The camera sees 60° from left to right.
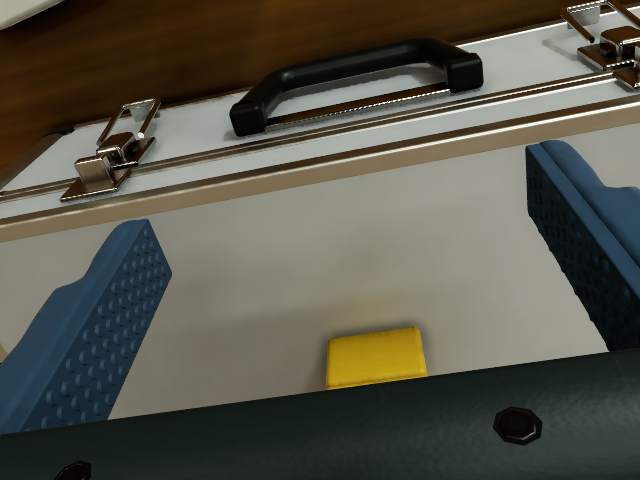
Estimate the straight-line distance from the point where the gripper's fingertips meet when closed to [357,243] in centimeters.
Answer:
11.7

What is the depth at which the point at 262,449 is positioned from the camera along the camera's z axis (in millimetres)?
62

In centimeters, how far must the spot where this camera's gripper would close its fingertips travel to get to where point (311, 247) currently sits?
11.9

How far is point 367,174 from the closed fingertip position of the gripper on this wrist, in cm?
10.0

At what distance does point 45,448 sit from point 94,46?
14.45 inches

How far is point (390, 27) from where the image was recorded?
0.365 meters

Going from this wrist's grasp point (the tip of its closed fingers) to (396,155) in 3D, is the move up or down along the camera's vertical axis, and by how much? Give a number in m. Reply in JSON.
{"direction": "up", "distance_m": 0.030}

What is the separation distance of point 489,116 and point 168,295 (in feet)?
0.598

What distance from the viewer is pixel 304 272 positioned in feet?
0.914

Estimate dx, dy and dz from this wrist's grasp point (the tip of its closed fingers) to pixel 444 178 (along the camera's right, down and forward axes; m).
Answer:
(0.052, -0.021, 0.096)

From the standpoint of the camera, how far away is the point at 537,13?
357 mm

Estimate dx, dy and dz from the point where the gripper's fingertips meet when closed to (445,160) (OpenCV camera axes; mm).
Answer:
(51, -28, 91)

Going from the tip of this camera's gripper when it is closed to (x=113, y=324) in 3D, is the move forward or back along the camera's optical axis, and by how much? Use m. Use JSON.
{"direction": "back", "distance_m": 0.026}

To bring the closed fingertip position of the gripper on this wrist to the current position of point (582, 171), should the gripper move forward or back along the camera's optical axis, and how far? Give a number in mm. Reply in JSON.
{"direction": "back", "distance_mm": 31}

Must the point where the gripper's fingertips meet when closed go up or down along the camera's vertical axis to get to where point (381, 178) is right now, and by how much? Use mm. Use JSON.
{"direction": "up", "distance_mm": 21}

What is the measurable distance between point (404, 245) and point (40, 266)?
0.606 feet

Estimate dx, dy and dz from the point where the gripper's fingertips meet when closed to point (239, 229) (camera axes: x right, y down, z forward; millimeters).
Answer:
(-43, 2, 114)

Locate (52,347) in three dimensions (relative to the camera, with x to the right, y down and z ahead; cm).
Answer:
(-5.3, 2.1, 11.0)

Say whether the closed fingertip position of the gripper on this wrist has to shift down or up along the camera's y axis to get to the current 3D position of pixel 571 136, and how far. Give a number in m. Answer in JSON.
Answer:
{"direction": "up", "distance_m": 0.037}

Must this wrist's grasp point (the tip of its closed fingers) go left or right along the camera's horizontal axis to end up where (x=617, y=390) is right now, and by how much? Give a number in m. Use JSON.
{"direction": "right", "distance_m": 0.027}
